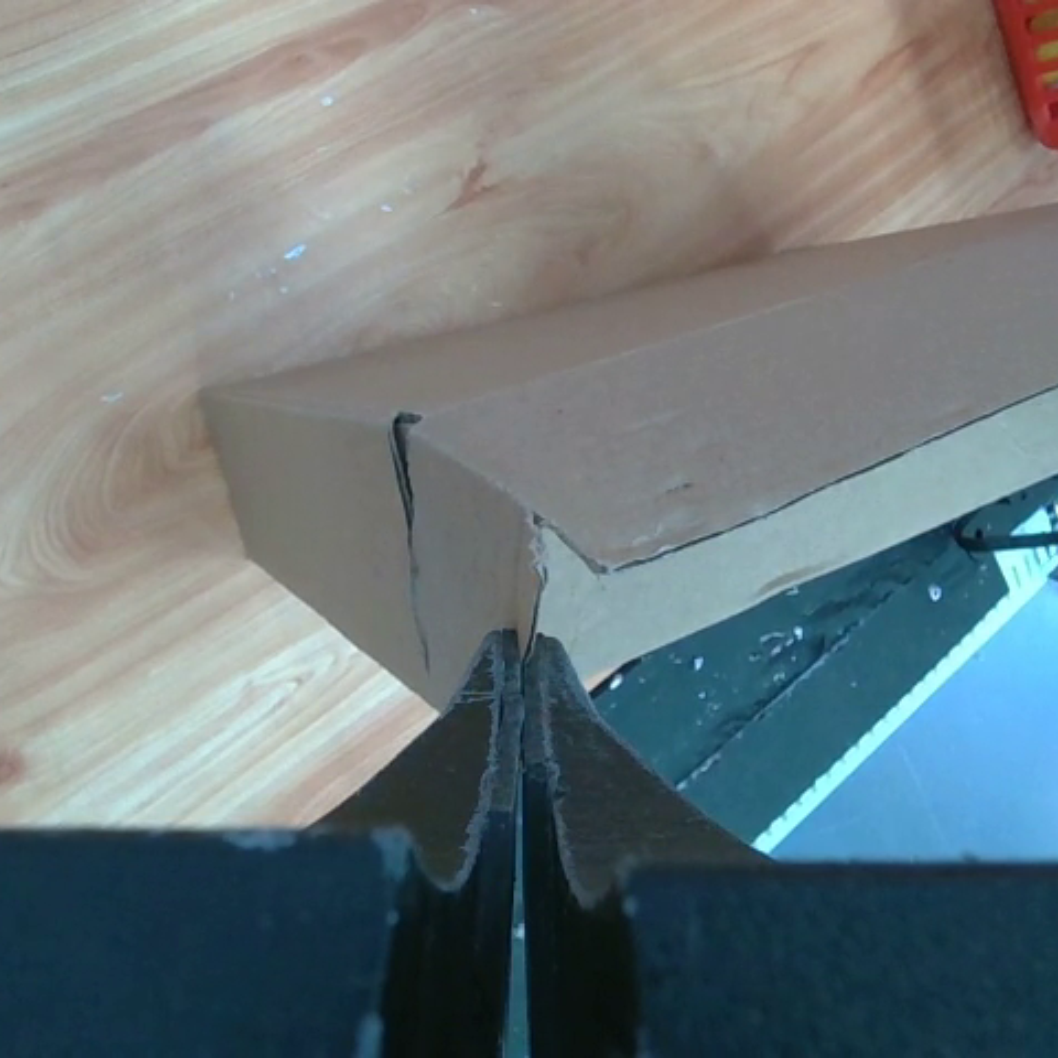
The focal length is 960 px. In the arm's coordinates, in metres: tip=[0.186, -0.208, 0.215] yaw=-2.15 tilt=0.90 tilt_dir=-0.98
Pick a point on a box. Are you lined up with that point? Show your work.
Box: pixel (587, 472)
Spot straight below the gripper: (435, 614)
Gap right in the image ≈ 0.008 m
Gap up in the image ≈ 0.028 m
Image right, in the arm's axes = (cos(yaw), sin(yaw)) = (cos(-2.15), sin(-2.15)) = (-0.547, -0.837)
Image up, in the arm's axes = (-sin(yaw), cos(yaw)) = (0.837, -0.547)
Move = gap right × image right + gap up × image up = 0.008 × (-0.547, -0.837) + 0.028 × (0.837, -0.547) = (0.019, -0.022) m
Goal = tip + move = (0.186, -0.208) + (0.019, -0.022) = (0.205, -0.230) m
Length of the move = √(0.019² + (-0.022)²) = 0.029 m
Lined up (within 0.02 m)? 0.029 ≥ 0.02, so no
